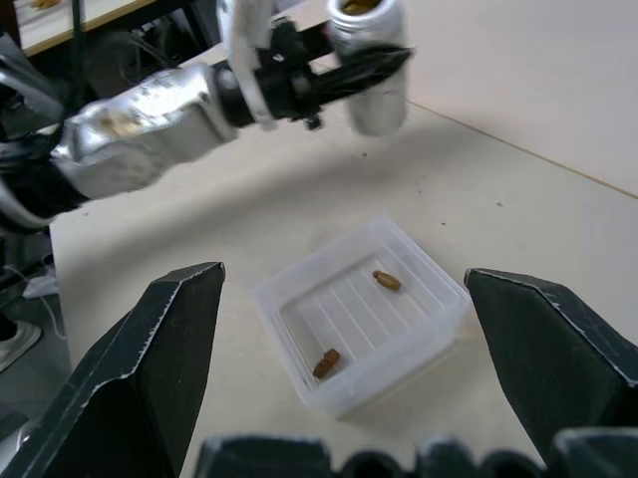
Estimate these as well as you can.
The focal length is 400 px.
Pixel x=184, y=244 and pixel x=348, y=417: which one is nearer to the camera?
pixel x=348, y=417
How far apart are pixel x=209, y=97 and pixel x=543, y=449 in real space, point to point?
~10.2 inches
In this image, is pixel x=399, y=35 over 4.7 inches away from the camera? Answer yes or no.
yes
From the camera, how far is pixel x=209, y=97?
~10.4 inches
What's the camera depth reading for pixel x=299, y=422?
~8.6 inches
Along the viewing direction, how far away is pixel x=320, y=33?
~10.3 inches
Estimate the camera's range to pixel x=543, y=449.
~2.9 inches
